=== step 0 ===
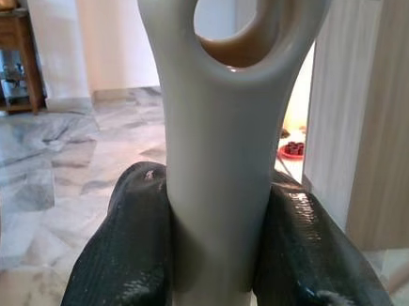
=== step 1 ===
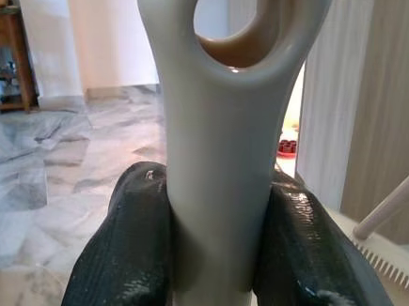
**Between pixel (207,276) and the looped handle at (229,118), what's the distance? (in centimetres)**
3.6

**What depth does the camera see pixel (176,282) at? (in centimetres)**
8.3

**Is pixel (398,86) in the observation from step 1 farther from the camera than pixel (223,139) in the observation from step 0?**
Yes

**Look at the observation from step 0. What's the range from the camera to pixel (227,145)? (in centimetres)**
6.6

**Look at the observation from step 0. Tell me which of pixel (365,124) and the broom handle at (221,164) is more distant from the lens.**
pixel (365,124)

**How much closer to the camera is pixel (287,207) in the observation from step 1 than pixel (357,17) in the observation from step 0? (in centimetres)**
95.5

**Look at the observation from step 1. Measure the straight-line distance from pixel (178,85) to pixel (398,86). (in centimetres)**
105.7

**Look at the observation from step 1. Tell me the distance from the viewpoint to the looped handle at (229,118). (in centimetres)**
6.3

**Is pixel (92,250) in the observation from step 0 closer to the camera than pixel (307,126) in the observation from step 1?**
Yes

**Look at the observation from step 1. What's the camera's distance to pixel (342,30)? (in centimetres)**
106.7

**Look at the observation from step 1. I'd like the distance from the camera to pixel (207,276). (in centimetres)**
8.0

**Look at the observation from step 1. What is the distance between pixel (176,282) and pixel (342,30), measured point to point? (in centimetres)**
111.7

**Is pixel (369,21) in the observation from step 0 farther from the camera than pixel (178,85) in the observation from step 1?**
Yes

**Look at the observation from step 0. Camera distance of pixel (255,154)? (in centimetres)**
7.0

